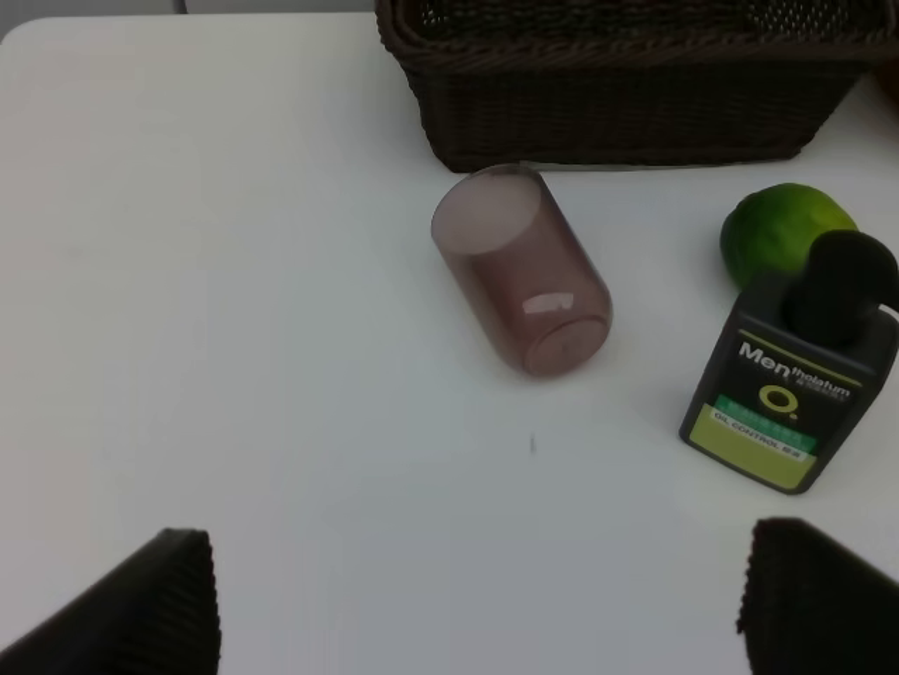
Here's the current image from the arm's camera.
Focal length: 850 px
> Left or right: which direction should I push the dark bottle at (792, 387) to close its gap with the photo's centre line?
left
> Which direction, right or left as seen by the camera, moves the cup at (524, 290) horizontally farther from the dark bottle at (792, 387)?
left
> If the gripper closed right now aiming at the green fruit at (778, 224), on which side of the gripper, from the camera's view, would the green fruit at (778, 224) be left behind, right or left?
right
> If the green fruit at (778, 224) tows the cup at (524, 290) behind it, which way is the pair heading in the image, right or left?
right
